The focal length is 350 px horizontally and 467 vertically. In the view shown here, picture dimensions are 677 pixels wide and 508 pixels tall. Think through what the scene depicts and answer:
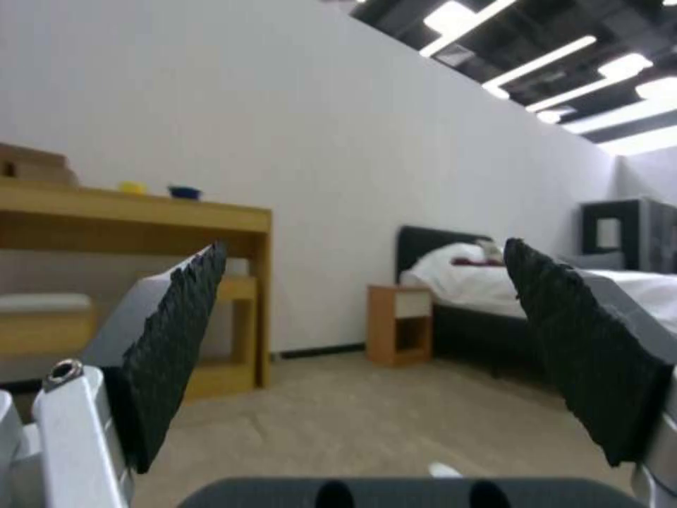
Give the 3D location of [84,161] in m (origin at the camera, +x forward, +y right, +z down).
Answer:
(1.801, -1.355, -0.366)

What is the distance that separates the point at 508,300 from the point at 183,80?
7.231 feet

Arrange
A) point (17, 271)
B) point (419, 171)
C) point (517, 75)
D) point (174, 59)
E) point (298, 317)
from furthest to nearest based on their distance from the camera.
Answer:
point (517, 75) → point (419, 171) → point (298, 317) → point (174, 59) → point (17, 271)

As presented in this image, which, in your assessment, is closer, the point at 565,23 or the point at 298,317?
the point at 298,317

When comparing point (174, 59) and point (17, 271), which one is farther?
point (174, 59)

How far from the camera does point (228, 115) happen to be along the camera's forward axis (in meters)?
2.186

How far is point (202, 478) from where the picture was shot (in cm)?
109.3

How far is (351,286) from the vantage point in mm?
2693

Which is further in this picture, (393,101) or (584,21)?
(584,21)

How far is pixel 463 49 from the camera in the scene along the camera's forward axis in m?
5.681

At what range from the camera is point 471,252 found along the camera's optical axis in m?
2.669

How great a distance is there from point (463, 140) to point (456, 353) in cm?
157.1

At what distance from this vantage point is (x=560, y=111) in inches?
260.29

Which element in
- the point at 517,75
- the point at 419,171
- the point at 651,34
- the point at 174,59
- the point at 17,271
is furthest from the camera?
the point at 517,75

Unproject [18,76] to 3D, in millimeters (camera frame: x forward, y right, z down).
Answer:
(1666, -1566, -645)

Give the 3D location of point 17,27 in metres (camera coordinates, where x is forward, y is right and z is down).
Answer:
(1.662, -1.564, -0.818)

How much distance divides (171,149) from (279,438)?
1423 millimetres

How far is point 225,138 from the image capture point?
2177 mm

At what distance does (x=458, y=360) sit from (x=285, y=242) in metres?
1.423

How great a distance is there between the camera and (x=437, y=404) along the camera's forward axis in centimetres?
174.4

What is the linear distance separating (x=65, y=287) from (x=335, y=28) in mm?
2132

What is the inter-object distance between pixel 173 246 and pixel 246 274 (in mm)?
457

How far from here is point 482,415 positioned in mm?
1628
